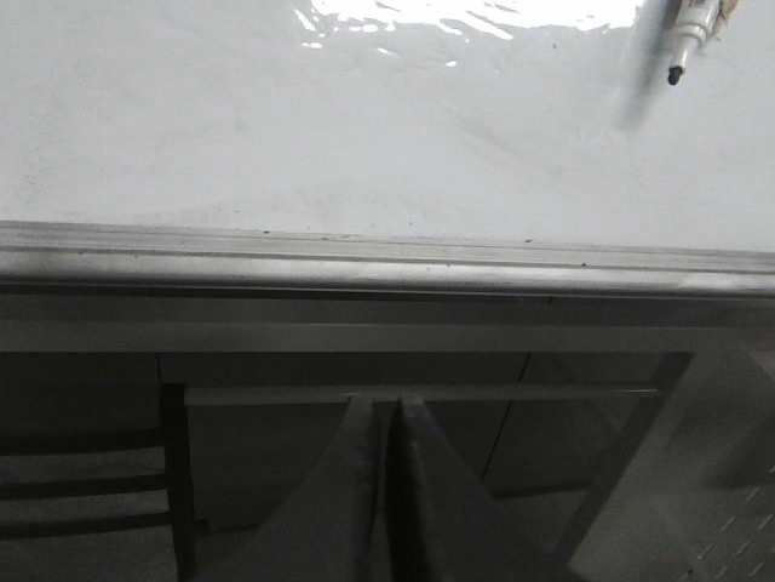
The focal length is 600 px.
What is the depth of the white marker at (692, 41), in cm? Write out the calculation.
Actual size ≈ 1.4 cm
Endpoints: (673, 34), (703, 45)
Size in the image = √((703 − 673)² + (45 − 34)²) = 32 px
Distance = focal length × actual size ÷ size in the image = 600 × 1.4 ÷ 32 = 26.2 cm
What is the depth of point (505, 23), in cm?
24.7
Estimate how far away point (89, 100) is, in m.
0.212
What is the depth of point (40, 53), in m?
0.210
